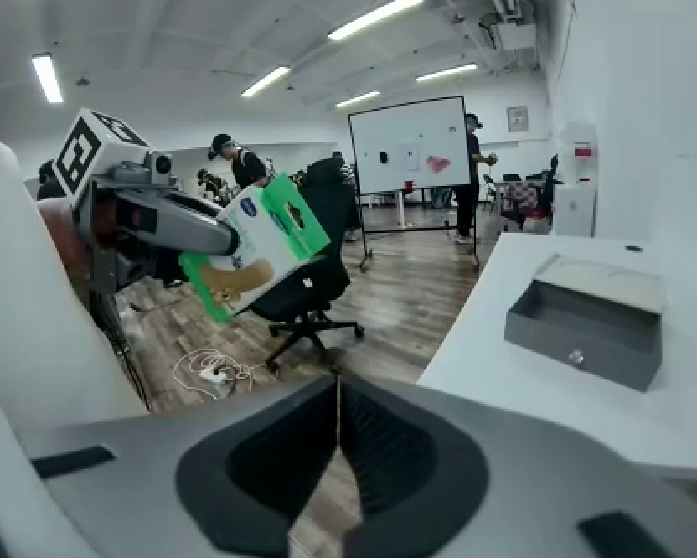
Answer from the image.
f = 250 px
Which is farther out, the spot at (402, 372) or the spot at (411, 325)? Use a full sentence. Of the two, the spot at (402, 372) and the spot at (411, 325), the farther is the spot at (411, 325).
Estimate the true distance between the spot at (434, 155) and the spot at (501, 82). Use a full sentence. The vector from the spot at (434, 155) to the spot at (501, 82) has a length of 12.4 feet.
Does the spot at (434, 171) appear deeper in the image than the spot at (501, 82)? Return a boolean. False
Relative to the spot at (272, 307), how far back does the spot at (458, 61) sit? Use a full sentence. Depth-wise, the spot at (458, 61) exceeds the spot at (272, 307) by 7.5 feet.
